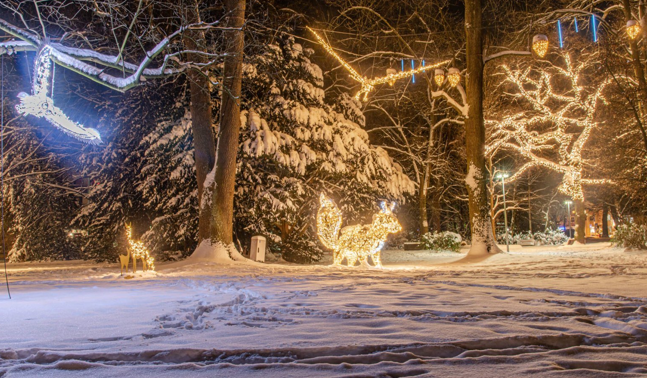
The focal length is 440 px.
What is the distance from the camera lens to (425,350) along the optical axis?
3.19 meters

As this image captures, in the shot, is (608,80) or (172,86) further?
(172,86)

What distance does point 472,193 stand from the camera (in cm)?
1495

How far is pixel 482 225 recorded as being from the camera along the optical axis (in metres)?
14.8

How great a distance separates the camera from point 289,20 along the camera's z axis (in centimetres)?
1549

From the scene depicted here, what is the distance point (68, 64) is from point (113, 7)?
60.5 inches

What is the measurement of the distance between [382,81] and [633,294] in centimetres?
992

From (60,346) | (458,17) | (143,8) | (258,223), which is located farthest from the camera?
(458,17)

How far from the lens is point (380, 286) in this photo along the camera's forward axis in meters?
7.24

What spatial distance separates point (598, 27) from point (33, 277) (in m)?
19.9

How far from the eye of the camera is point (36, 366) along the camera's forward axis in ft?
9.87

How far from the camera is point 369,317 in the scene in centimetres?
442

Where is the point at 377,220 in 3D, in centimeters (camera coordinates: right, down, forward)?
(143, 84, 1144)

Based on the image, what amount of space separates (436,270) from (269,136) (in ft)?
26.4

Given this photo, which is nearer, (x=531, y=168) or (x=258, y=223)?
(x=258, y=223)

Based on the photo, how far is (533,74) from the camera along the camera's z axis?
22277 millimetres

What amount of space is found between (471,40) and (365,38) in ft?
23.5

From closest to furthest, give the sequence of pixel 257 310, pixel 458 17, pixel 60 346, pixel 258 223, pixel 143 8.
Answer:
pixel 60 346 → pixel 257 310 → pixel 143 8 → pixel 258 223 → pixel 458 17

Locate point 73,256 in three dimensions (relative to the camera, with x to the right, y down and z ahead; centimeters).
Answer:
(-1425, 387, 2517)

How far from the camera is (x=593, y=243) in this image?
22866 millimetres

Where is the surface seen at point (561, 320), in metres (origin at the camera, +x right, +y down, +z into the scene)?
(2.28, 1.26, 4.14)

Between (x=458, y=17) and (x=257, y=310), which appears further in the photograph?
(x=458, y=17)

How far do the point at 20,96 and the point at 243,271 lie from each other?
585 centimetres
